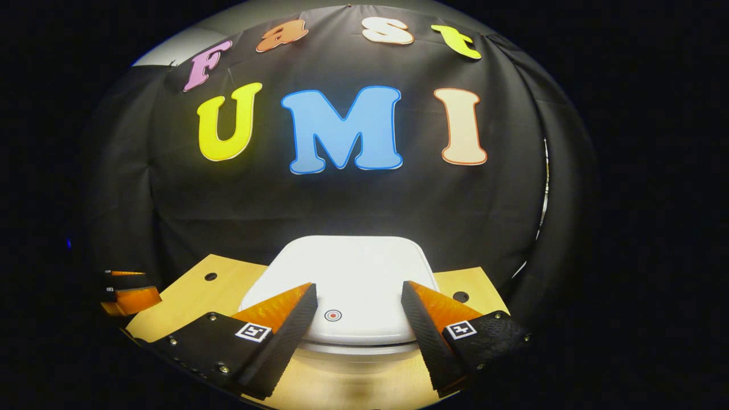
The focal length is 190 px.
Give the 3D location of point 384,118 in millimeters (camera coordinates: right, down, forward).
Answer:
(62, -284, 436)

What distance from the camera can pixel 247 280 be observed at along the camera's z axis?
449 mm

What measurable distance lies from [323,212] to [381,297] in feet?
1.350

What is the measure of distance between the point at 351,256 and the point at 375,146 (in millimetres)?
356

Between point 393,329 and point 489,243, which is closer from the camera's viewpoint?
point 393,329

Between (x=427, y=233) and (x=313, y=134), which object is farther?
(x=427, y=233)

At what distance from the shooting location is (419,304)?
0.356 ft

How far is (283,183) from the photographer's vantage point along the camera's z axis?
19.34 inches

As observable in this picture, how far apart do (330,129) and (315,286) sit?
0.439 meters

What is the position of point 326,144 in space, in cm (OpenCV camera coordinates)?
(-9.6, -19.8, 45.8)

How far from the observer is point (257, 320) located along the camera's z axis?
0.248 ft

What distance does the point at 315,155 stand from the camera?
468mm

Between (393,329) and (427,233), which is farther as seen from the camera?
(427,233)

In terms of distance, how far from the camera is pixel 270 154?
453 mm

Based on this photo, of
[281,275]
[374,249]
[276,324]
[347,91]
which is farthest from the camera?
[347,91]

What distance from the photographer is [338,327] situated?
117mm

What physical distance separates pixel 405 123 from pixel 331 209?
0.357 meters

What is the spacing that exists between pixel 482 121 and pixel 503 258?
0.655m

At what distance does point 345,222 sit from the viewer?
55.0 centimetres

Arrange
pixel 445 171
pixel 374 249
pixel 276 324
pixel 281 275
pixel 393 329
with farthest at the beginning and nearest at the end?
pixel 445 171
pixel 374 249
pixel 281 275
pixel 393 329
pixel 276 324

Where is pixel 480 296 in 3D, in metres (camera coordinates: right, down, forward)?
(0.380, 0.320, 0.419)

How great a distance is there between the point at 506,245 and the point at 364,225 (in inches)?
24.61

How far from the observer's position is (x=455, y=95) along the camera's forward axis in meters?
0.403
